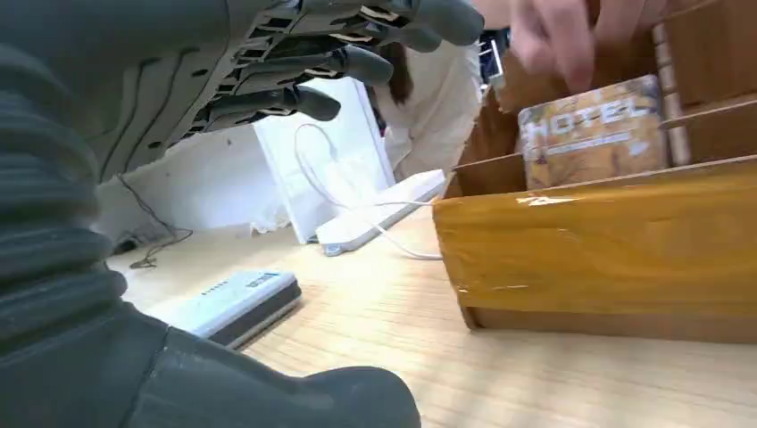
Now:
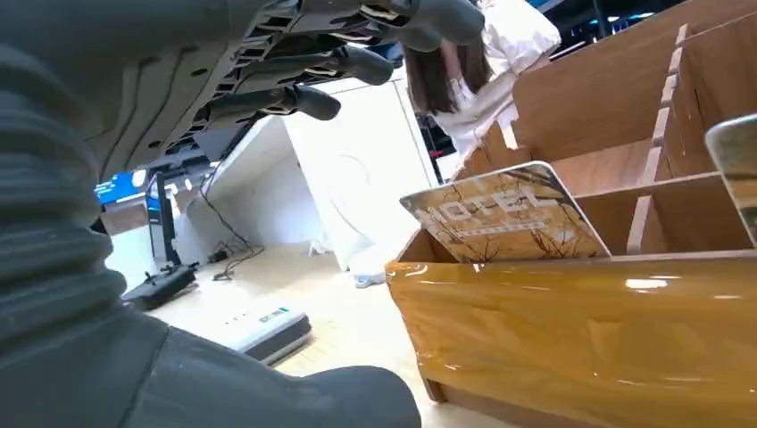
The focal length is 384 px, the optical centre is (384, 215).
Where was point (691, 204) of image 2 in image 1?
[712, 131]
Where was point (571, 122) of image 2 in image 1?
[554, 88]
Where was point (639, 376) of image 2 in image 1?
[684, 262]
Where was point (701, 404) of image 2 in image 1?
[733, 274]
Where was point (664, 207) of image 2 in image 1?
[691, 134]
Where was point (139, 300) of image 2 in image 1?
hidden
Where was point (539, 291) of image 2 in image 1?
[603, 203]
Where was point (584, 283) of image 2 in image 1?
[646, 190]
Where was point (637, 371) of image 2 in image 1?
[684, 257]
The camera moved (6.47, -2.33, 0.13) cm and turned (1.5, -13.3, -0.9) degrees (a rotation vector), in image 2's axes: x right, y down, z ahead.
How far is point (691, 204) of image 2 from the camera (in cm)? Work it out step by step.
Same point in image 1: (712, 131)
Lens distortion: small
Without the rotation = (712, 131) rotated by (-1.5, 13.3, 0.9) degrees = (907, 126)
Disparity in x = 907 − 691 = 216 px
Pixels from centre = 907 − 384 = 523 px
Depth = (focal length × move right − pixels from centre × move ahead) / disparity = (384 × 6.47 − 523 × 0.13) / 216 = (2484.48 − 67.99) / 216 = 2416.49 / 216 = 11.2 cm
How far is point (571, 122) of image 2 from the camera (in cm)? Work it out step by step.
Same point in image 1: (554, 88)
Lens distortion: small
Without the rotation = (554, 88) rotated by (-1.5, 13.3, 0.9) degrees = (675, 85)
Disparity in x = 675 − 571 = 104 px
Pixels from centre = 675 − 384 = 291 px
Depth = (focal length × move right − pixels from centre × move ahead) / disparity = (384 × 6.47 − 291 × 0.13) / 104 = (2484.48 − 37.83) / 104 = 2446.65 / 104 = 23.5 cm
